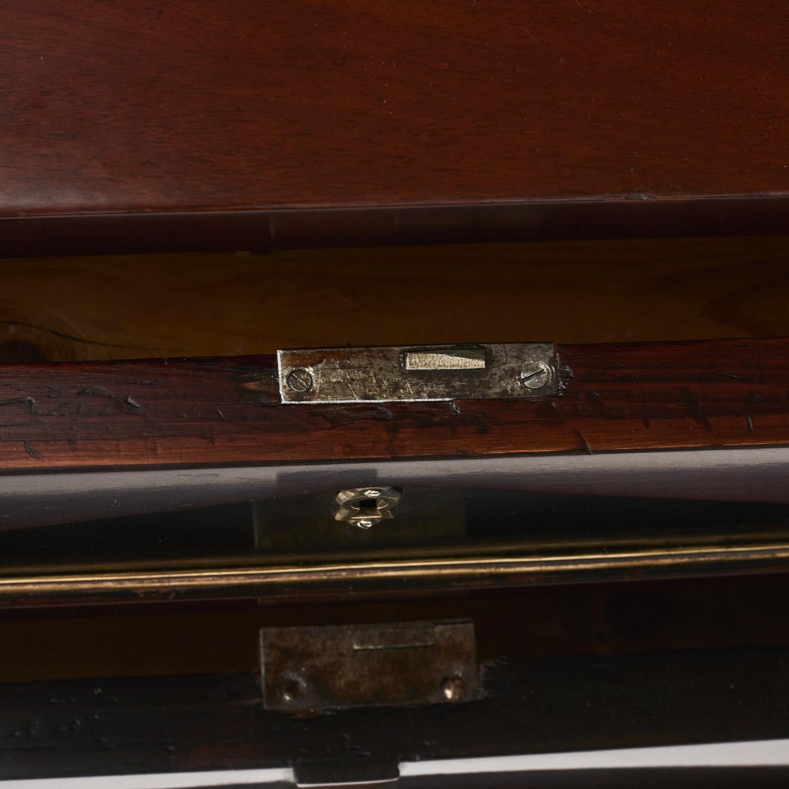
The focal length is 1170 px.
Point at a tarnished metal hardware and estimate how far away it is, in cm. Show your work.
Pixel: (419, 373)
Opposite edges: (279, 378), (554, 368)
Apparent size = sqrt((554 - 279)^2 + (378 - 368)^2) = 275 px
Actual size: about 7.0 cm
Depth = focal length * actual size / apparent size = 1170 * 7.0 / 275 = 29.8 cm
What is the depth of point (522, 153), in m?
0.284
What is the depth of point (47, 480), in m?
0.305
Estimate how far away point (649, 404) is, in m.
0.304
